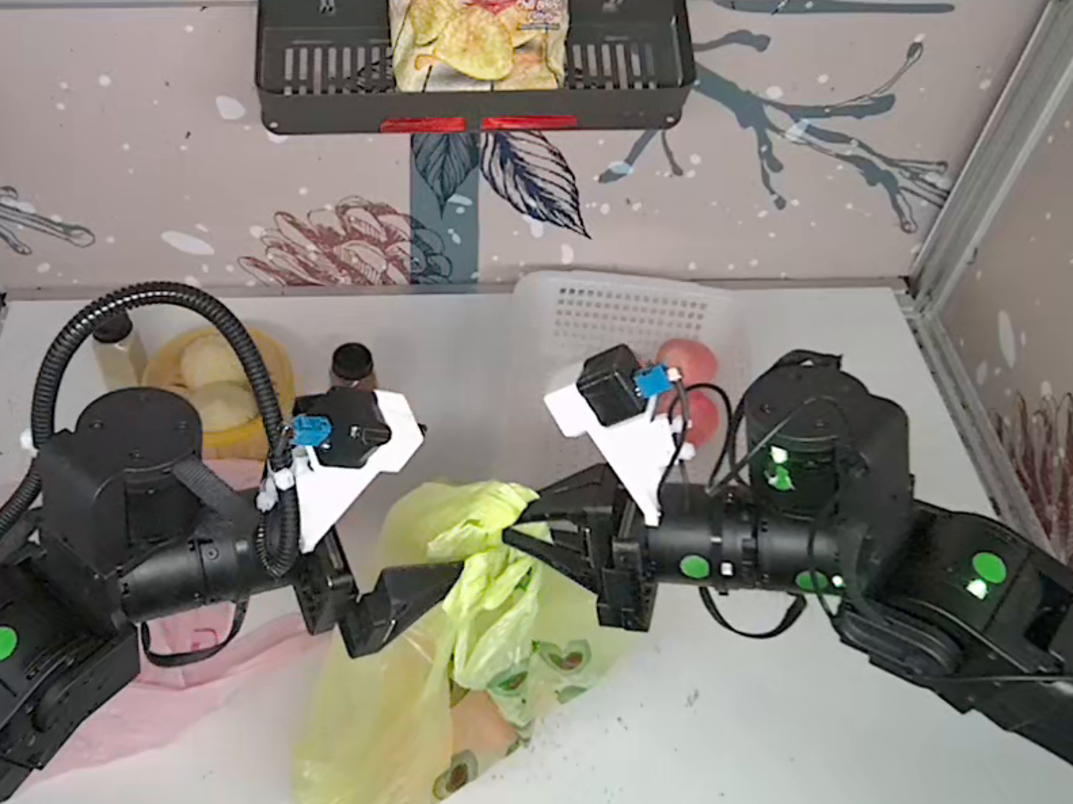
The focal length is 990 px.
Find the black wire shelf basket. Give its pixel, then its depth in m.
(326, 58), 0.958 m
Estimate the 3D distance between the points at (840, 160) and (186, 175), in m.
0.776
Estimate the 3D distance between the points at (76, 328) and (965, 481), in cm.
99.2
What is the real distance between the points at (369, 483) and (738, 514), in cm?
19.8
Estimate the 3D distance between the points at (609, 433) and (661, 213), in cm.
76.5
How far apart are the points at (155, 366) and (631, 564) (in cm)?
69.6
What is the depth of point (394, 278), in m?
1.273
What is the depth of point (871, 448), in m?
0.443
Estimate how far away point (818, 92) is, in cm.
110.4
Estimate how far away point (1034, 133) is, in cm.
106.4
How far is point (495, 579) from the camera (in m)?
0.585
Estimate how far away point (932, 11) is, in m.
1.033
